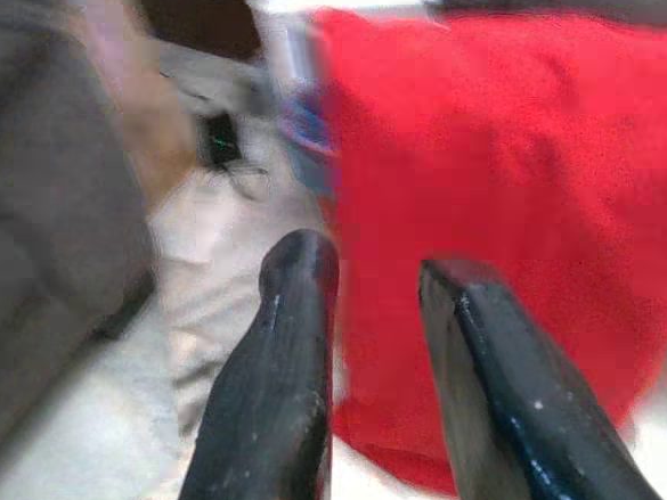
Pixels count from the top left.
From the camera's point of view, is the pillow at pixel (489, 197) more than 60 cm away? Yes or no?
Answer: no
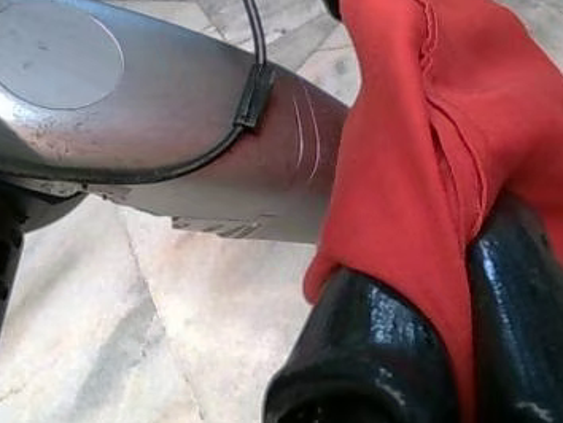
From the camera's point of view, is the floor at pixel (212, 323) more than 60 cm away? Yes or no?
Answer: yes
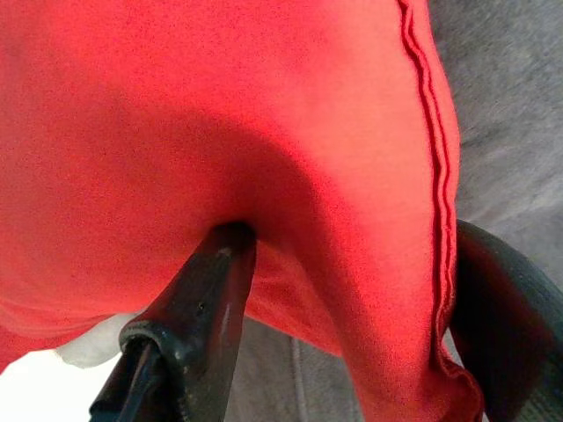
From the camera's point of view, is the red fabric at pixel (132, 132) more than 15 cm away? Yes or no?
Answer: no
